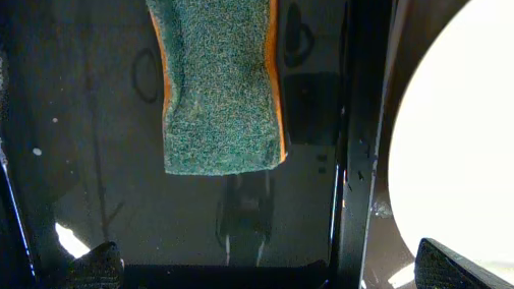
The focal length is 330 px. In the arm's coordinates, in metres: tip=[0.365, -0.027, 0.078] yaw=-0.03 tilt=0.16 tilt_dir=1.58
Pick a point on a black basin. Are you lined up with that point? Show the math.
Black basin: pixel (77, 120)
Where the gripper would land: (269, 161)
Offset right in the picture ≈ -0.097 m
Offset up in the picture ≈ 0.021 m
Picture right, in the arm's axes = (cos(yaw), sin(yaw)) = (cos(-0.03), sin(-0.03)) = (1.000, -0.030)
Picture up, in the arm's axes = (-sin(yaw), cos(yaw)) = (0.030, 1.000)
Move = offset right × picture right + offset up × picture up = -0.097 × (1.000, -0.030) + 0.021 × (0.030, 1.000) = (-0.096, 0.024) m
New position = tip + move = (0.365, -0.027) + (-0.096, 0.024) = (0.269, -0.003) m
Distance to move = √((-0.096)² + 0.024²) = 0.099 m
Lined up (within 0.02 m)? 0.099 ≥ 0.02, so no
